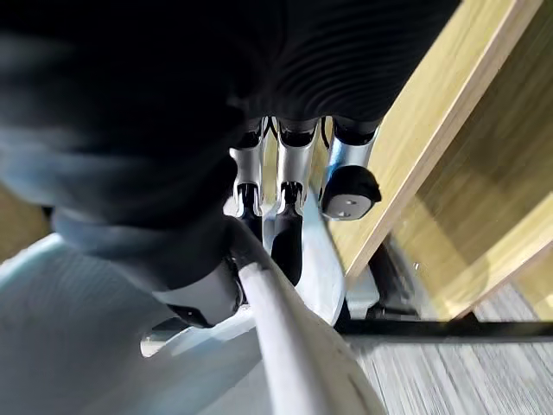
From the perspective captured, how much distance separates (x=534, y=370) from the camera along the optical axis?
44.8 centimetres

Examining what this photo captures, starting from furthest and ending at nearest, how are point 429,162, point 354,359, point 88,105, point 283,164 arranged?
point 429,162, point 283,164, point 354,359, point 88,105

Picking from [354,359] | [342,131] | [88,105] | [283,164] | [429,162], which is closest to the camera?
[88,105]

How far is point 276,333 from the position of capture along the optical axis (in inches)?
2.47

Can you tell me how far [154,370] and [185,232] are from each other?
88 millimetres

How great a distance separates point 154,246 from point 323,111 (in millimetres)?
56

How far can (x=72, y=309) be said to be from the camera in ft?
0.319

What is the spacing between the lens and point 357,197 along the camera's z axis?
0.370ft

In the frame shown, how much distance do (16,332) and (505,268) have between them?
41.4 centimetres

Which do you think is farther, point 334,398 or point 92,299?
point 92,299

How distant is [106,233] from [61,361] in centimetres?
7.9

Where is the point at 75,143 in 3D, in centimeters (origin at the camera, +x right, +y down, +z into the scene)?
(-3.1, -1.2, 4.2)

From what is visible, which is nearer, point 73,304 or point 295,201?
point 73,304

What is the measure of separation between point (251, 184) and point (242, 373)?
0.286ft

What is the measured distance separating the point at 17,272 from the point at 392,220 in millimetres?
251

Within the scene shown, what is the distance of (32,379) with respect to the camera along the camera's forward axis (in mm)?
91

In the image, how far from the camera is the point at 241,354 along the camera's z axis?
4.06 inches

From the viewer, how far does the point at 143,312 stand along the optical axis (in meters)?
0.105

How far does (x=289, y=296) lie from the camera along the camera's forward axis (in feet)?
0.240

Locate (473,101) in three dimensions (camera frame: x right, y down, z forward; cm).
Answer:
(12.3, -7.1, 15.6)

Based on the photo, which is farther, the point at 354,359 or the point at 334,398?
the point at 354,359

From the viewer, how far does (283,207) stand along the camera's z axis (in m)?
0.150

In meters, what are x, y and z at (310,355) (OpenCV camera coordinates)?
(0.010, 0.032, 0.062)
